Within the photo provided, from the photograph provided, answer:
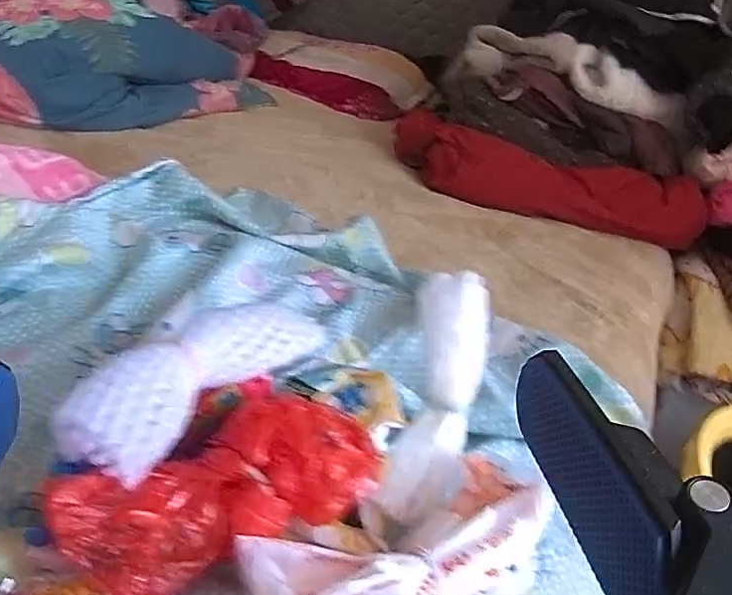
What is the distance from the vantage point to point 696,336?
2.965ft

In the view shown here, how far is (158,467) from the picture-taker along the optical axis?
9.79 inches

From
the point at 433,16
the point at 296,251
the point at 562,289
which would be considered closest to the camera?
the point at 296,251

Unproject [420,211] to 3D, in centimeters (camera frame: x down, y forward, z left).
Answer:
(-11.6, 83.0, -7.5)

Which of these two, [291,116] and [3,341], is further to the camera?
[291,116]

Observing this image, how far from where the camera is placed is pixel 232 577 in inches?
10.53

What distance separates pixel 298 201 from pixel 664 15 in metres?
0.80

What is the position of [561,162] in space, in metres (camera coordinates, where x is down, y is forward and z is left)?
(-0.211, 0.967, -0.330)

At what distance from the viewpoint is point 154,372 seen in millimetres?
256

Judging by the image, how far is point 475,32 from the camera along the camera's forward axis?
1077 mm

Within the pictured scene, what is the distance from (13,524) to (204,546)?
9.7cm

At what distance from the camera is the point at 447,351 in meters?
0.34

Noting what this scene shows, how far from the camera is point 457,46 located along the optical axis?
4.984ft

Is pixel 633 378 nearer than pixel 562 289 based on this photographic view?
Yes

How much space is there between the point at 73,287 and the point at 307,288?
0.19 metres

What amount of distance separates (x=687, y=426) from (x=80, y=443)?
94.8 cm

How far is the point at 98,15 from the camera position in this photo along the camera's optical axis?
33.21 inches

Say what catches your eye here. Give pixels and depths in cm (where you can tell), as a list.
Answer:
- knotted white printed bag [391, 573]: 24.6 cm
- red plastic bag [202, 494]: 25.0 cm
- yellow wrapper [351, 389]: 32.9 cm
- blue floral quilt [23, 46]: 74.3 cm
- white foam net [192, 374]
